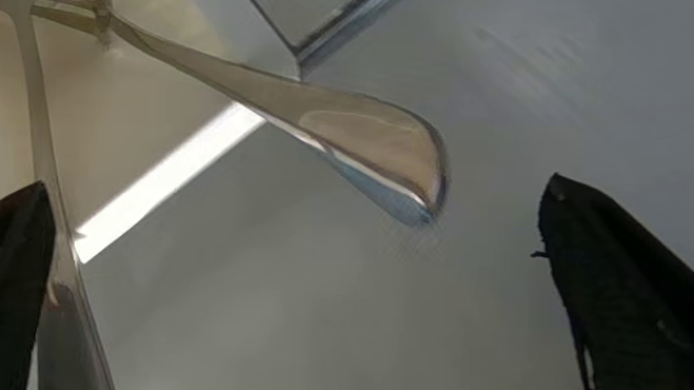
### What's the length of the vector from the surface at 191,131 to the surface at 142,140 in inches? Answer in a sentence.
The surface at 191,131 and the surface at 142,140 sit about 0.7 inches from each other.

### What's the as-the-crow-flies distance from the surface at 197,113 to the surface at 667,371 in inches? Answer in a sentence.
A straight line from the surface at 197,113 to the surface at 667,371 would be 6.2 inches long.

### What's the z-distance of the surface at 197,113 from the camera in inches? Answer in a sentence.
The distance between the lens and the surface at 197,113 is 8.5 inches.

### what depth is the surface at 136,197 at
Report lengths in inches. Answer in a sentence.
From the viewpoint of this photo, the surface at 136,197 is 8.5 inches away.

